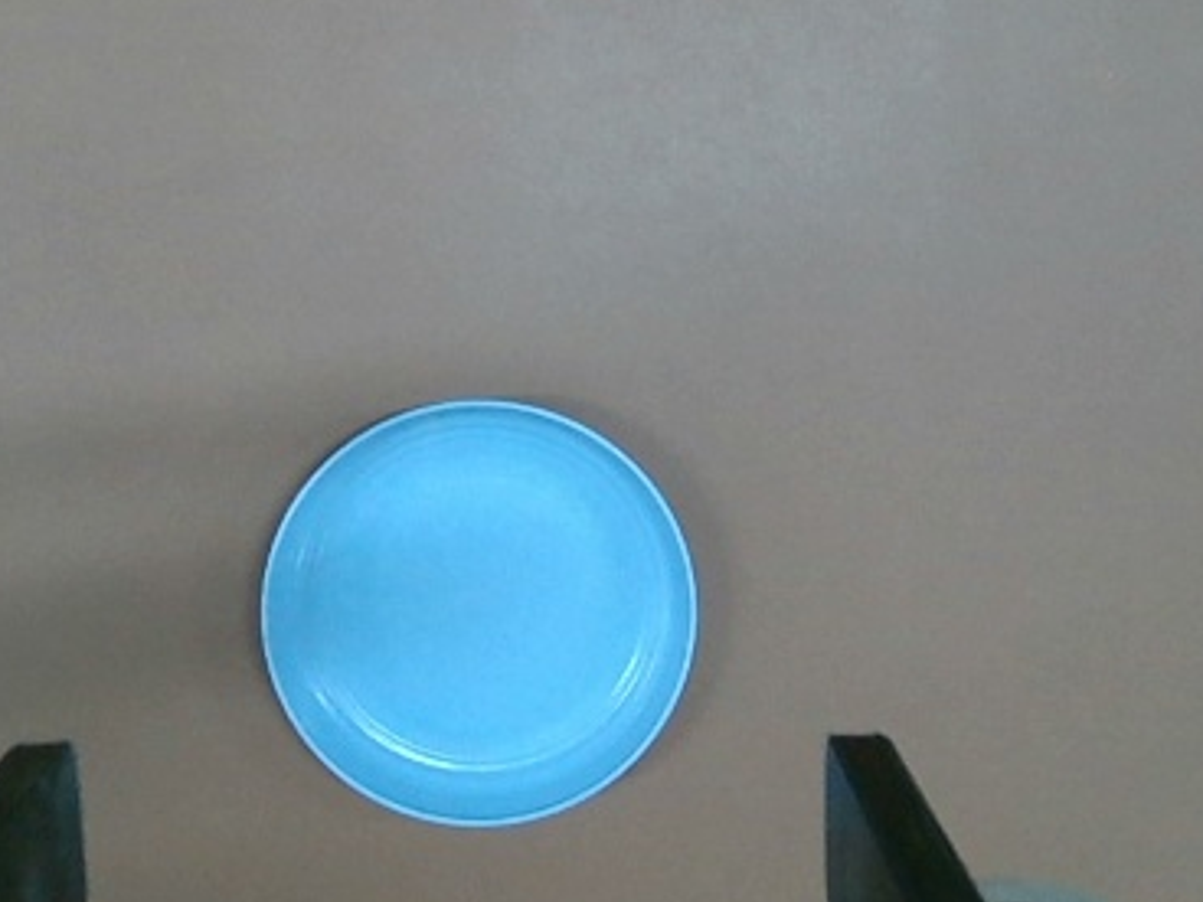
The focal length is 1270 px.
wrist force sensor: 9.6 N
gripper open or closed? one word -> open
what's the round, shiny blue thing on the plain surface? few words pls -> a blue plate
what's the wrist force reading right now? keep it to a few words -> 9.6 N
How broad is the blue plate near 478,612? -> It measures about 19.9 centimetres.
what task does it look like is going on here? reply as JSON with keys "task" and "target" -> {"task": "moving in over a plate, maybe to pick it up or place something on it", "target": "blue plate"}
